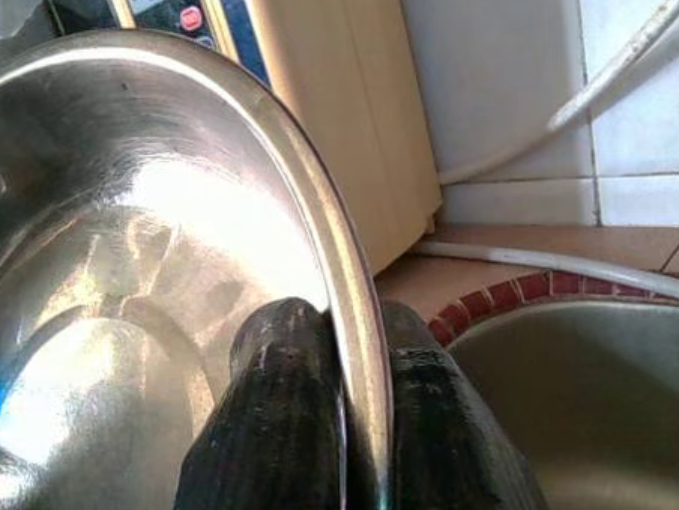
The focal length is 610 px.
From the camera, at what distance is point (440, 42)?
459 mm

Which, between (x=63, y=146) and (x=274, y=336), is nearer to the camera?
(x=274, y=336)

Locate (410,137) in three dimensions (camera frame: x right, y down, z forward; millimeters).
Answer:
(51, -85, 446)

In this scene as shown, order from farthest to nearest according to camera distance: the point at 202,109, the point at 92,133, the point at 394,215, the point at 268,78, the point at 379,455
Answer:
the point at 394,215 > the point at 268,78 > the point at 92,133 > the point at 202,109 > the point at 379,455

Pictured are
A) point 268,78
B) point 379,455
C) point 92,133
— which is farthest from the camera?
point 268,78

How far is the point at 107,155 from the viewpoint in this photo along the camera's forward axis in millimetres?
145

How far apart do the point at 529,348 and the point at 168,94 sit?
318mm

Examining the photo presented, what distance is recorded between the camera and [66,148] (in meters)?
0.15

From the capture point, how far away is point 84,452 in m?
0.14

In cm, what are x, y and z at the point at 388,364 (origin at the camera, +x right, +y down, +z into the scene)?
(0.6, 1.3, 7.1)

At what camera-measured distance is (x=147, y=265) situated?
0.477 ft

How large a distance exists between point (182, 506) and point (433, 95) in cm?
45.5

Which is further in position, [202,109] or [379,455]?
[202,109]

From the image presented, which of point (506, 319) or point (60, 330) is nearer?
point (60, 330)

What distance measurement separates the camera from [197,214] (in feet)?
0.45

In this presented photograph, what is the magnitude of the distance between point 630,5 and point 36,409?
1.273 feet

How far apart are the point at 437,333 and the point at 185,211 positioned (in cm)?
25.9

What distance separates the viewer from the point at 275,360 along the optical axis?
6.9cm

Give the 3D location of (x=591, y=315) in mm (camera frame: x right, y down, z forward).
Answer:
(149, 36, 368)

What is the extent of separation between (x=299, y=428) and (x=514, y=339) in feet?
1.12

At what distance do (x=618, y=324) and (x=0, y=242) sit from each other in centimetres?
32.7

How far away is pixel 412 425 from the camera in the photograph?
65mm

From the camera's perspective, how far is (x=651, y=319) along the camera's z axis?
34.6cm
